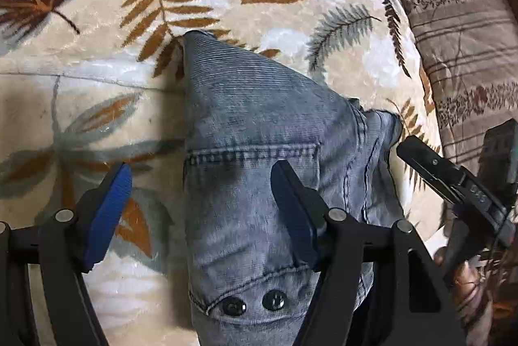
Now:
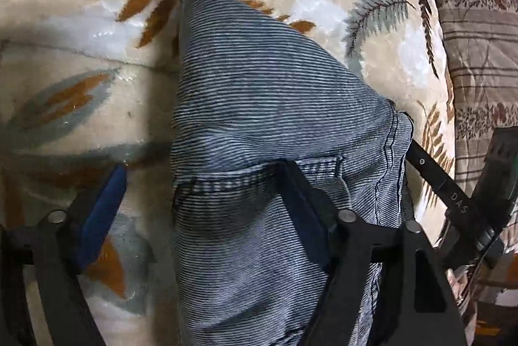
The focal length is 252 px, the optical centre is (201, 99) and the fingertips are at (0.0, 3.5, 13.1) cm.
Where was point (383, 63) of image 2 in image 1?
[347, 72]
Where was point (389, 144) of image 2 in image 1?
[359, 134]
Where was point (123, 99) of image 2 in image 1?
[145, 111]
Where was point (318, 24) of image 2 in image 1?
[283, 49]
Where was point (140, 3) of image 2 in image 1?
[151, 48]
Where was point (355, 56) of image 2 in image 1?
[318, 70]
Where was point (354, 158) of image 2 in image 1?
[328, 145]
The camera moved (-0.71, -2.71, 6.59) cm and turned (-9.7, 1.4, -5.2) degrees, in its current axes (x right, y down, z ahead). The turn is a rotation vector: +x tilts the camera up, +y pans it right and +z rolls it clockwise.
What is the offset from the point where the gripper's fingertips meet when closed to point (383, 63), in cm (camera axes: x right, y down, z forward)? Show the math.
Match in image 1: (347, 72)
Lens distortion: too large to triangulate
Depth by eye: about 20.9 cm
Right of the camera: about 18.9 cm
Down from the camera: about -3.7 cm
Offset = (right, down, depth) - fingertips = (18.9, -3.7, 20.9) - (0.0, 3.5, 13.1) = (18.9, -7.2, 7.8) cm
Is that point where the fingertips would close? no
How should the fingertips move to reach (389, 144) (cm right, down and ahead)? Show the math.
Match in image 1: (359, 134)
Lens distortion: too large to triangulate
Depth by eye: about 14.3 cm
Right of the camera: about 13.7 cm
Down from the camera: about 3.3 cm
Offset = (right, down, depth) - fingertips = (13.7, 3.3, 14.3) - (0.0, 3.5, 13.1) = (13.7, -0.2, 1.2) cm
Is that point where the fingertips would close? no
